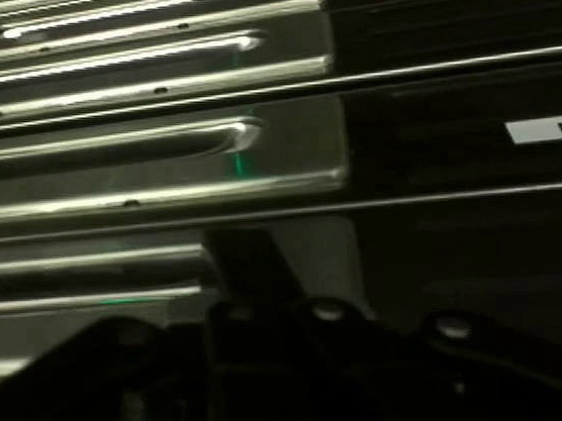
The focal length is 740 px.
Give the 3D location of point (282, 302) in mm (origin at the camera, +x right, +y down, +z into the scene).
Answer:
(0, 17, 140)

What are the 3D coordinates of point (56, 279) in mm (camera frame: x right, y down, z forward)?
(-63, 19, 202)

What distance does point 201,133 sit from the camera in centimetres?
25.8

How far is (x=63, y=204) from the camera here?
0.225m

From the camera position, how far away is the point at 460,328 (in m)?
0.128

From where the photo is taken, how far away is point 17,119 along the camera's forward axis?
293 mm

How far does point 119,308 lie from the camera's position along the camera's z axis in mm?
186

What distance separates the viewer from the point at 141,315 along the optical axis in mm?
183

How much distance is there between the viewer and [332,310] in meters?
0.133

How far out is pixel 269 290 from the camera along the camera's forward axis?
143mm

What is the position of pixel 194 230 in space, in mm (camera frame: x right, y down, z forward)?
(-24, 6, 208)

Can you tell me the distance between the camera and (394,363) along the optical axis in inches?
4.35
